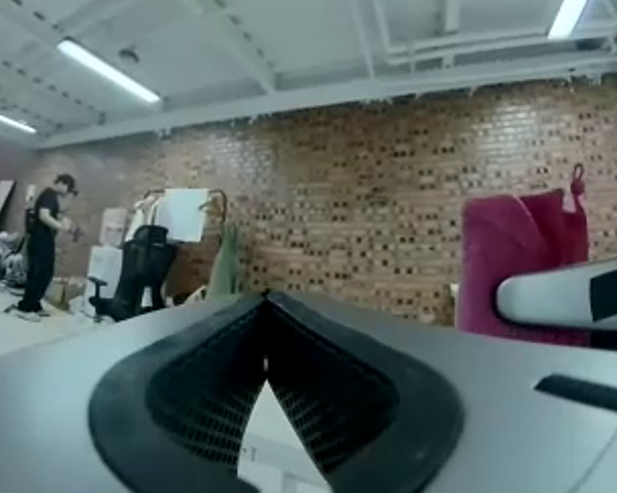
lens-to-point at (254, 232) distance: 2.98 metres
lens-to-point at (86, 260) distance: 3.74 metres
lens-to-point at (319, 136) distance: 2.82 metres
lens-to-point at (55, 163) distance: 4.25 metres
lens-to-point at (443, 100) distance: 2.49 metres
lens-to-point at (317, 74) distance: 2.89 metres
